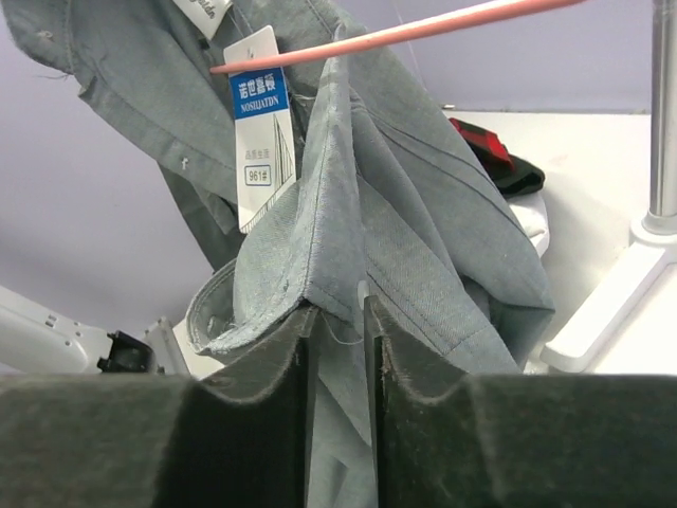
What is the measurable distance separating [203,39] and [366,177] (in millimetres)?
108

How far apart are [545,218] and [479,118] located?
1.507ft

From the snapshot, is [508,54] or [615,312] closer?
[615,312]

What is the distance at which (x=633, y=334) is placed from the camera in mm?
360

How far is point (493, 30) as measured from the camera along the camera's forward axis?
0.713m

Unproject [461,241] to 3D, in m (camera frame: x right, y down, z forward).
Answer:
(0.066, -0.010, 0.237)

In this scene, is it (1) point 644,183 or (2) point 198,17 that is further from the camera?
(1) point 644,183

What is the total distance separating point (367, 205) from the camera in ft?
0.613

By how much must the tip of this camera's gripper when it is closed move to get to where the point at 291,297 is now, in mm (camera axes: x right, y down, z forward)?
(-16, -3, -15)

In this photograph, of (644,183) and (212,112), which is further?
(644,183)

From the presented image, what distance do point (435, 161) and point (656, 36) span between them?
0.218 meters

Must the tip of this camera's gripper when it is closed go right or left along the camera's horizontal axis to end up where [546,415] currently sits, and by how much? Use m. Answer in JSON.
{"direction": "right", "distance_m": 0.017}

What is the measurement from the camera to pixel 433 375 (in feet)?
0.257

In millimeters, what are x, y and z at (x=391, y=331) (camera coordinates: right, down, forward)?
(12, 18, 107)

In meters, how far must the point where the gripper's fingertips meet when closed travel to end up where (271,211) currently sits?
0.064

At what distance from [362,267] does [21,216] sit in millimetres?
693

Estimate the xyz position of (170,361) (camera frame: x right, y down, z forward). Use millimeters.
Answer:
(-285, 166, 674)

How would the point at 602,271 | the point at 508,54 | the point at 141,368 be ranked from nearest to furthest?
1. the point at 602,271
2. the point at 141,368
3. the point at 508,54

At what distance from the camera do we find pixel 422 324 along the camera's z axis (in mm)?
176

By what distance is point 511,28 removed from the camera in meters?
0.683

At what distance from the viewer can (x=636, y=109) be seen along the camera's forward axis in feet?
2.017

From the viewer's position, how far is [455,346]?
180 mm

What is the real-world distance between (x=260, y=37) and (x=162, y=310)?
0.703 m

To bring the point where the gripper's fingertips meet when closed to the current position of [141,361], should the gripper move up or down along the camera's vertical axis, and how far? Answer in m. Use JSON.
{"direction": "down", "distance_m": 0.103}

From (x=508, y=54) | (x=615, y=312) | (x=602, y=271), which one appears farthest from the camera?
(x=508, y=54)

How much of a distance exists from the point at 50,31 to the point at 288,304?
0.161 metres

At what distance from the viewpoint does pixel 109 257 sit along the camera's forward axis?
70.9cm
